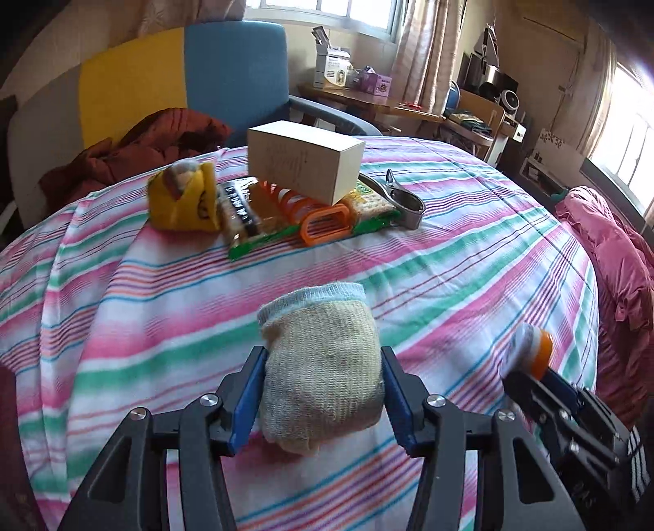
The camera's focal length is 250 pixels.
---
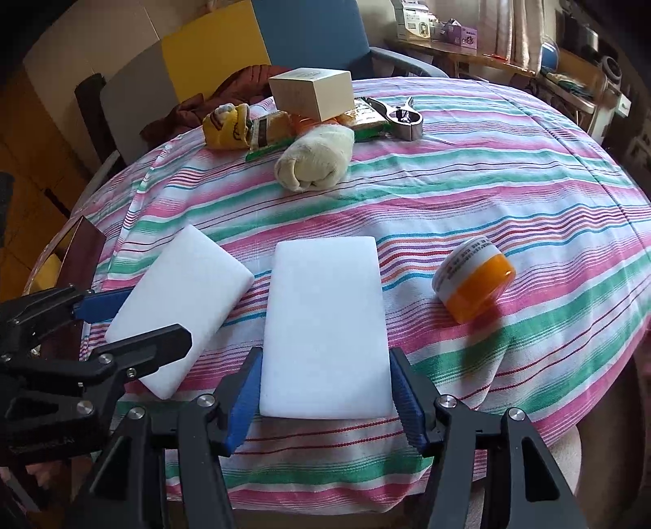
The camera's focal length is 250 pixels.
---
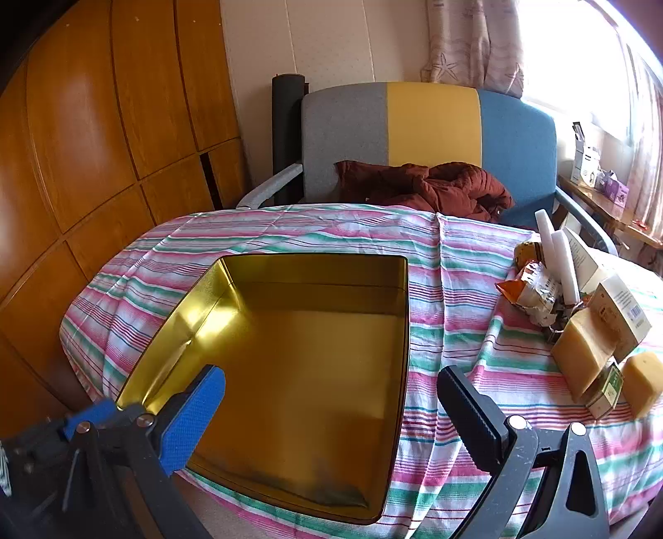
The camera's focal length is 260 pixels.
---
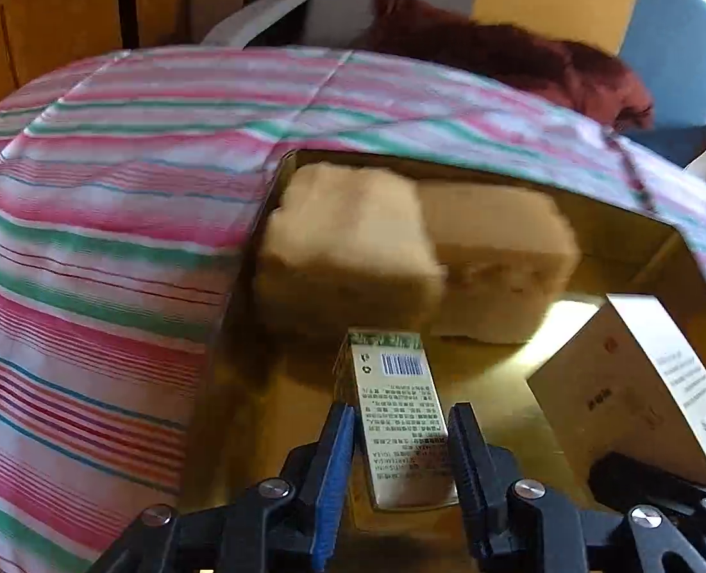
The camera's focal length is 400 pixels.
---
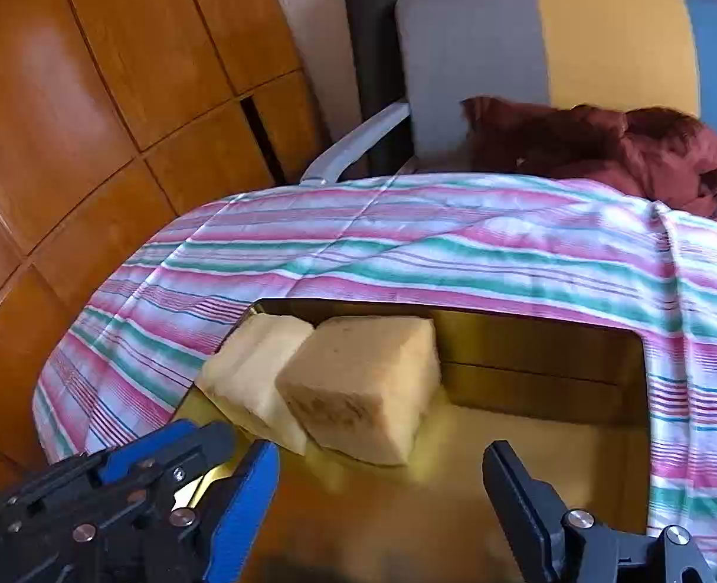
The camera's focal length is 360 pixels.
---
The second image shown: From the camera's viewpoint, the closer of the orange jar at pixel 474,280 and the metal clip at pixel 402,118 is the orange jar.
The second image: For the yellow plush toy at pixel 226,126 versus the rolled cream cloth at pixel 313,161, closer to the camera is the rolled cream cloth.
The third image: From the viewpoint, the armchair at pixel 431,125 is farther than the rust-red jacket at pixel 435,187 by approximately 0.154 m.
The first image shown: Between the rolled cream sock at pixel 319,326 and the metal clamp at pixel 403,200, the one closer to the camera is the rolled cream sock.
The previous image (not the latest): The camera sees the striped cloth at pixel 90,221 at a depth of 0.228 m.
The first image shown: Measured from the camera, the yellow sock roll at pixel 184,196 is 0.170 m away.
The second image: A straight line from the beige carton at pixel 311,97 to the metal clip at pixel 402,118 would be 0.104 m long.
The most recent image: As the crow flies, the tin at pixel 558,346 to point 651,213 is 0.256 m.
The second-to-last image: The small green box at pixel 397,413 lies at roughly 0.122 m from the camera.
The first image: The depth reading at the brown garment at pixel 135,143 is 0.354 m.
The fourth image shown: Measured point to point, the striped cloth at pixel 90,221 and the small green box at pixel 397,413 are 0.241 m apart.
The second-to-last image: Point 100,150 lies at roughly 0.275 m from the camera.
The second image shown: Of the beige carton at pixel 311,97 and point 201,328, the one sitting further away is the beige carton at pixel 311,97.
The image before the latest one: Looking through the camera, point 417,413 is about 0.123 m away.
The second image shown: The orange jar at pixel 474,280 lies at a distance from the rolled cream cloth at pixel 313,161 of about 0.136 m.
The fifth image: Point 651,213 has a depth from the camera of 0.288 m.
